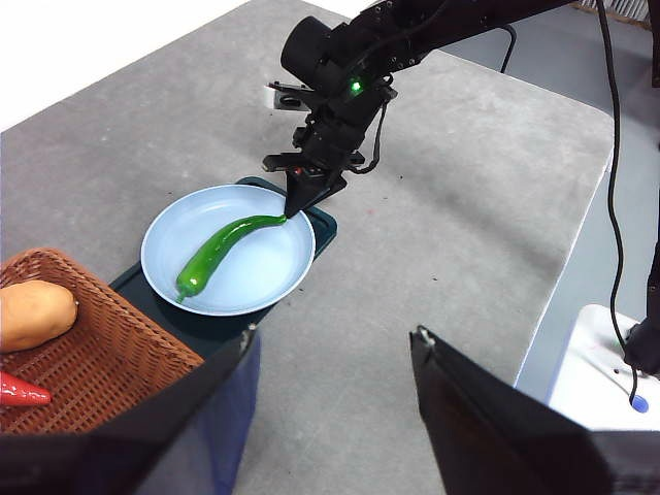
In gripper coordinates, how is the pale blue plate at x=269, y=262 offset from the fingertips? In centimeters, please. 8.3 cm to the left, then 14.5 cm down, then 41.5 cm forward
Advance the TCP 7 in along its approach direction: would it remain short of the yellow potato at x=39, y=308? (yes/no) yes
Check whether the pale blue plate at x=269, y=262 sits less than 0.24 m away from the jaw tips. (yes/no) no
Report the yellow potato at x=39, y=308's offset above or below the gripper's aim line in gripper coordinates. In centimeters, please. 13.8 cm down
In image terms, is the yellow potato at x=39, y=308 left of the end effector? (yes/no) yes
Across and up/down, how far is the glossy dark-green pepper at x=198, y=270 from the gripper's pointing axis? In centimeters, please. 15.7 cm to the left, then 13.8 cm down
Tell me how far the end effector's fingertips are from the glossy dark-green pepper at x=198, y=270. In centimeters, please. 42.7 cm
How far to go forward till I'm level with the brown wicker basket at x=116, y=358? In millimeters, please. 288 mm
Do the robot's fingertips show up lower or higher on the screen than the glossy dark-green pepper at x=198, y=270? lower
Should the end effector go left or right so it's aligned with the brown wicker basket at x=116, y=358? left
